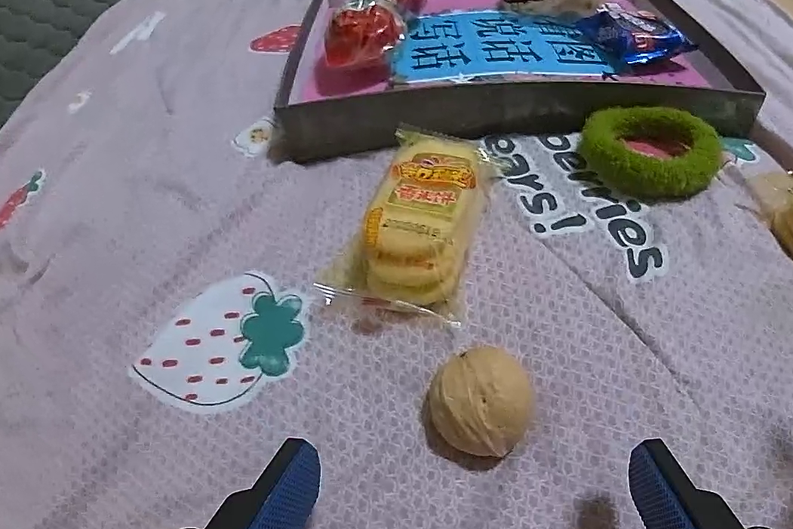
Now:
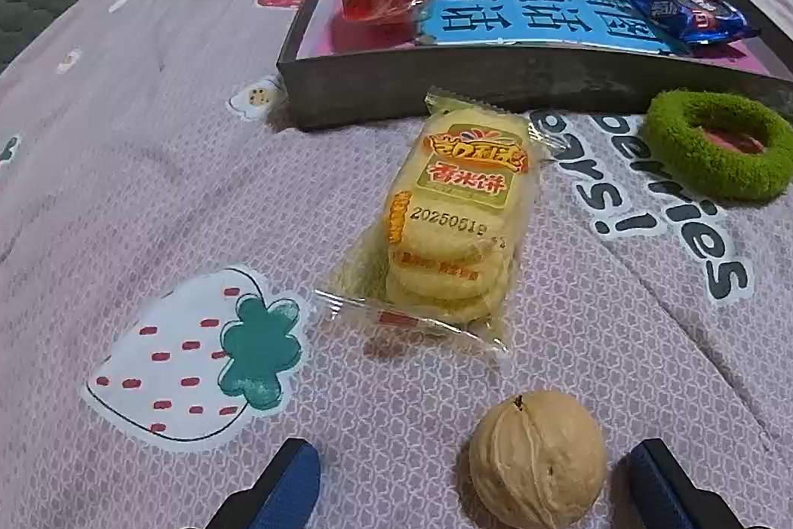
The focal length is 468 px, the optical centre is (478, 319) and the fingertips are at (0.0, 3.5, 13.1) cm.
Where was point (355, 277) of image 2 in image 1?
[344, 275]
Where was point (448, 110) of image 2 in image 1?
[413, 142]
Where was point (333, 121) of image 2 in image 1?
[322, 154]
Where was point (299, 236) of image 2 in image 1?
[299, 247]
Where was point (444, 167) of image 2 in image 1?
[408, 187]
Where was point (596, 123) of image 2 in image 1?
[541, 143]
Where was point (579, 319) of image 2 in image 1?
[517, 298]
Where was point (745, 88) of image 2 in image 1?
[677, 100]
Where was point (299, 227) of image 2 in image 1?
[299, 240]
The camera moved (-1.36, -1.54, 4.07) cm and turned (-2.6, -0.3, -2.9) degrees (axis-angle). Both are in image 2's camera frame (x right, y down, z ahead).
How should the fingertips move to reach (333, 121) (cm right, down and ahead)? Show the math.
In image 1: (322, 154)
Lens distortion: too large to triangulate
Depth ≈ 19.5 cm
Right of the camera ≈ -6.7 cm
Down from the camera ≈ -9.1 cm
Offset = (right, down, depth) - fingertips = (-6.7, -9.1, 19.5) - (0.0, 3.5, 13.1) = (-6.7, -12.6, 6.4) cm
Would the fingertips close on that exact spot? no
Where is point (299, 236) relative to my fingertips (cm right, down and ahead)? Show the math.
In image 1: (299, 247)
Lens distortion: small
With the camera's turn undone = (299, 247) rotated by (2.6, 0.3, 2.9) degrees = (305, 216)
Parallax in y = 216 - 236 = -20 px
Pixels from centre = 216 - 319 = -103 px
Depth = (focal length · move down - pixels from centre · move ahead) / parallax = (468 · (-1.54) - (-103) · 4.07) / (-20) = (-720.72 - (-419.21)) / (-20) = -301.51 / (-20) = 15.1 cm
Right of the camera ≈ -6.2 cm
Down from the camera ≈ -2.8 cm
Offset = (right, down, depth) - fingertips = (-6.2, -2.8, 15.1) - (0.0, 3.5, 13.1) = (-6.2, -6.3, 2.0) cm
Would the fingertips close on that exact spot? no
